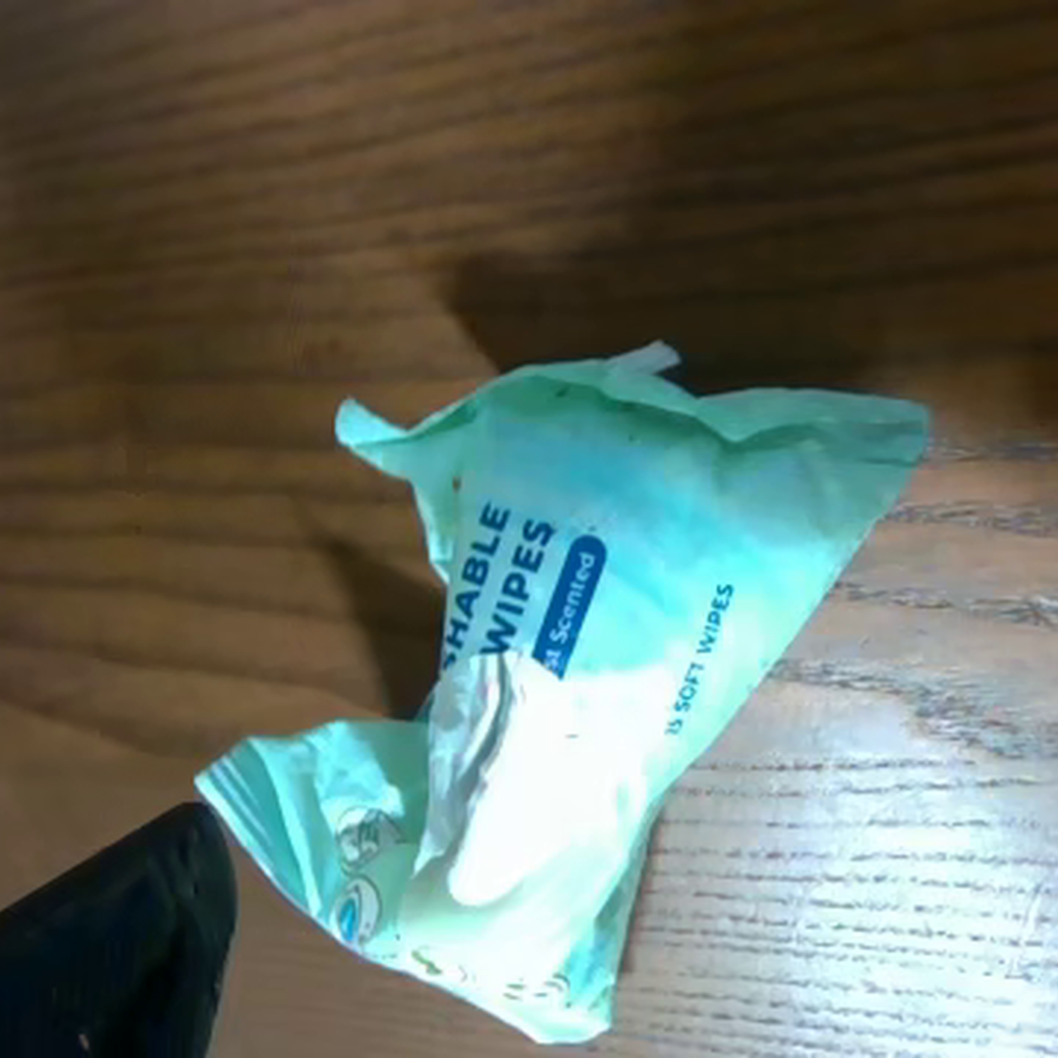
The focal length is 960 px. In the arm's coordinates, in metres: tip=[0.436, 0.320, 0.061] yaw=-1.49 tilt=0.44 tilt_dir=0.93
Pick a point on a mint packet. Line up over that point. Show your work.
Mint packet: at (648, 512)
Where the gripper would land: (792, 683)
Offset right in the image ≈ -0.011 m
Offset up in the image ≈ 0.033 m
Image right, in the arm's axes = (cos(yaw), sin(yaw)) = (cos(-1.49), sin(-1.49)) = (0.081, -0.997)
Image up, in the arm's axes = (-sin(yaw), cos(yaw)) = (0.997, 0.081)
Move = offset right × image right + offset up × image up = -0.011 × (0.081, -0.997) + 0.033 × (0.997, 0.081) = (0.032, 0.014) m
New position = tip + move = (0.436, 0.320) + (0.032, 0.014) = (0.468, 0.334) m
Length of the move = √(0.032² + 0.014²) = 0.035 m
Lined up to begin with (within 0.02 m)? 0.035 ≥ 0.02, so no
